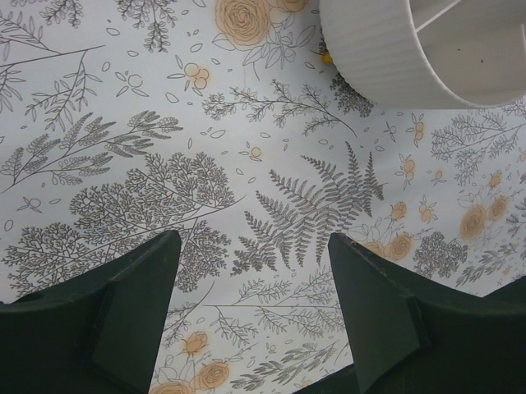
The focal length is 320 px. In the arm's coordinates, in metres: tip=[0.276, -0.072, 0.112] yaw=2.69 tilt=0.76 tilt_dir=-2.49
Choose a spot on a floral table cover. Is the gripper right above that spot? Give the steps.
Floral table cover: pixel (196, 118)
Going straight down, the gripper lands at: (204, 198)
Offset right in the picture ≈ -0.005 m
Offset up in the picture ≈ 0.056 m
Picture right, in the arm's axes = (cos(yaw), sin(yaw)) = (cos(2.69), sin(2.69)) = (-0.900, 0.436)
Picture up, in the arm's axes = (-sin(yaw), cos(yaw)) = (-0.436, -0.900)
Move = offset right × picture right + offset up × picture up = -0.005 × (-0.900, 0.436) + 0.056 × (-0.436, -0.900) = (-0.020, -0.053) m
Goal = tip + move = (0.276, -0.072) + (-0.020, -0.053) = (0.256, -0.125) m
Length of the move = √((-0.020)² + (-0.053)²) = 0.057 m
Lined up (within 0.02 m)? 0.057 ≥ 0.02, so no
